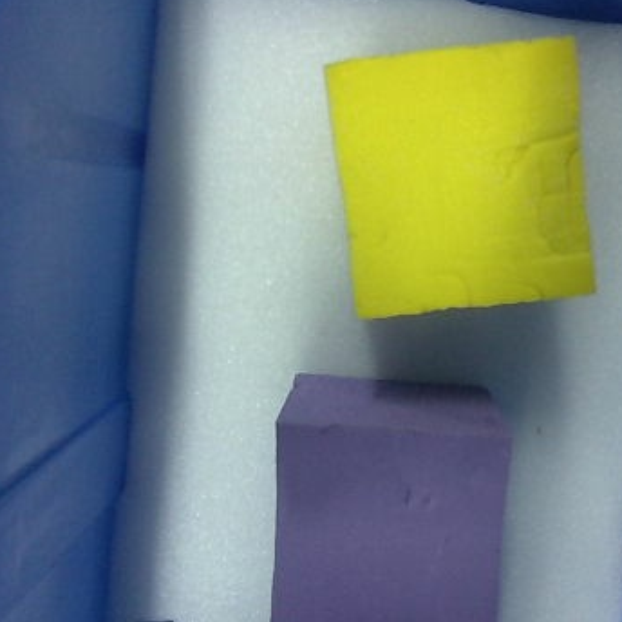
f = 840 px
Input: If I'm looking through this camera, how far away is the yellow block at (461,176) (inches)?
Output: 7.9 in
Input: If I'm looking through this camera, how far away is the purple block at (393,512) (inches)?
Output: 8.3 in
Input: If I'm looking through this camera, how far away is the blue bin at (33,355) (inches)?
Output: 7.9 in
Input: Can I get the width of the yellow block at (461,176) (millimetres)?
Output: 57 mm
